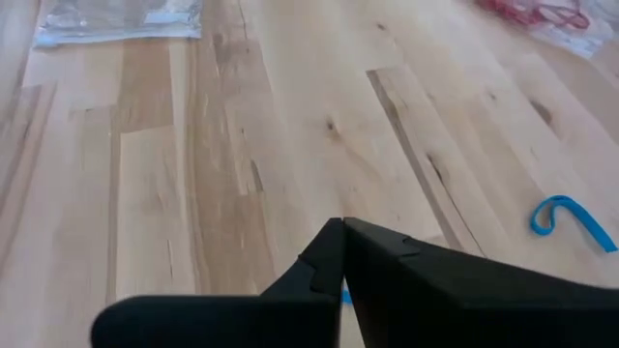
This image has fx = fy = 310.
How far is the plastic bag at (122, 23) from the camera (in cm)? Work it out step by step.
Actual size ≈ 16.0 cm
Edge pixels: (44, 23), (199, 23)
Size in pixels = 199 - 44 = 155 px
Depth = focal length × actual size / size in pixels = 310 × 16.0 / 155 = 32.0 cm
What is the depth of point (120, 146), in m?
0.25
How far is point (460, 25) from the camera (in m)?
0.33
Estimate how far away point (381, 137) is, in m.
0.26
